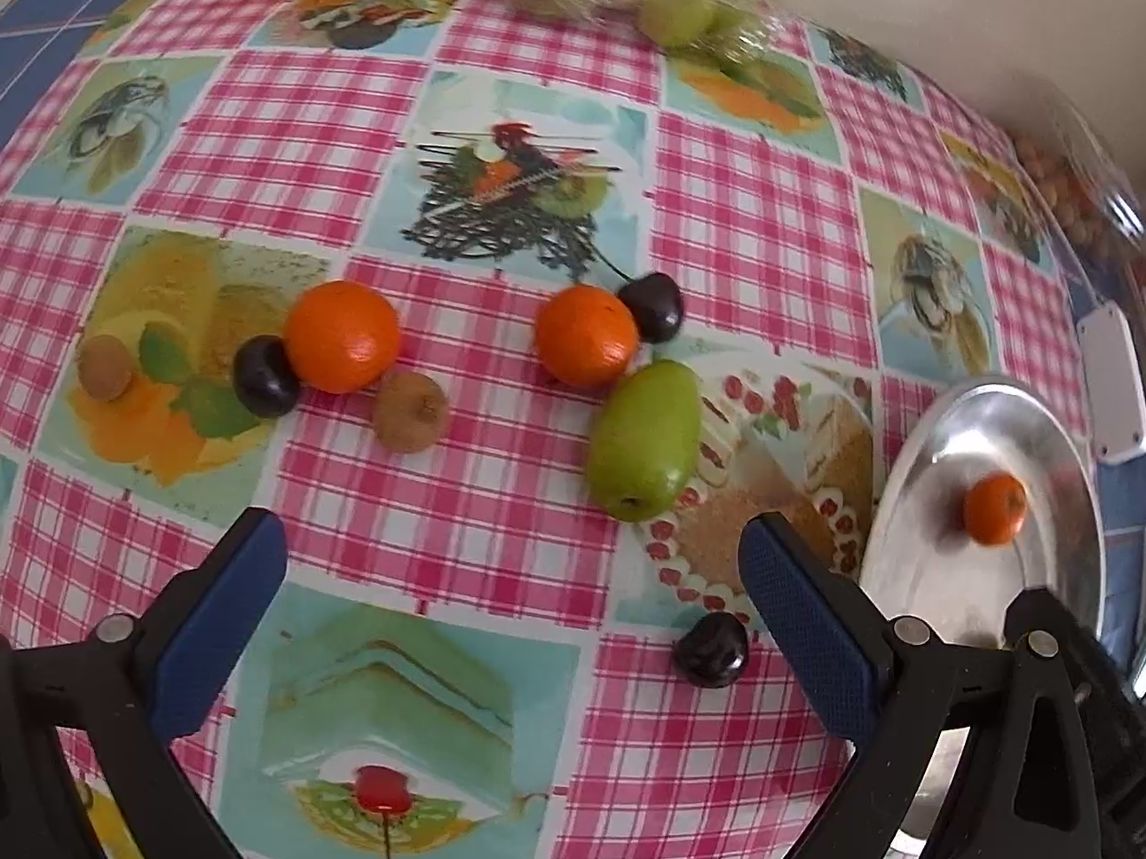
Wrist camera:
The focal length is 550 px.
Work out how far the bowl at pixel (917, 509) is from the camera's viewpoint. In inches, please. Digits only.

7.3

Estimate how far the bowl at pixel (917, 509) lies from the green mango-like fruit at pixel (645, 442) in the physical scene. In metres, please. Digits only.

0.150

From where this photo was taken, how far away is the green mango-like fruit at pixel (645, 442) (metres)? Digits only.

0.160

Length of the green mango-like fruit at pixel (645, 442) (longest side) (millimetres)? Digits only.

54

